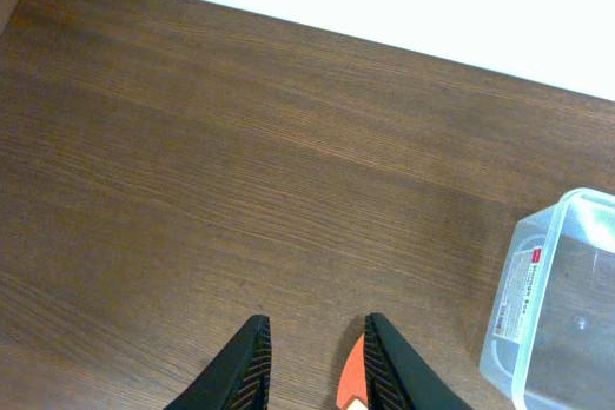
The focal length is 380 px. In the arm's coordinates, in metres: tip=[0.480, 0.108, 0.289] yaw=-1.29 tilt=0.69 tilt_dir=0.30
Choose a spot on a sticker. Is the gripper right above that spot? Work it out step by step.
Sticker: pixel (520, 288)
Where the gripper would land: (323, 301)
Offset right in the image ~ 0.174 m
Offset up in the image ~ 0.013 m
Image right, in the arm's axes = (cos(yaw), sin(yaw)) = (cos(-1.29), sin(-1.29)) = (0.277, -0.961)
Image up, in the arm's axes = (-sin(yaw), cos(yaw)) = (0.961, 0.277)
Move = offset right * image right + offset up * image up = 0.174 * (0.277, -0.961) + 0.013 * (0.961, 0.277) = (0.061, -0.164) m
Goal = tip + move = (0.480, 0.108) + (0.061, -0.164) = (0.541, -0.056) m
Distance to move = sqrt(0.061**2 + (-0.164)**2) = 0.175 m
Lined up (within 0.02 m)? 0.175 >= 0.02, so no
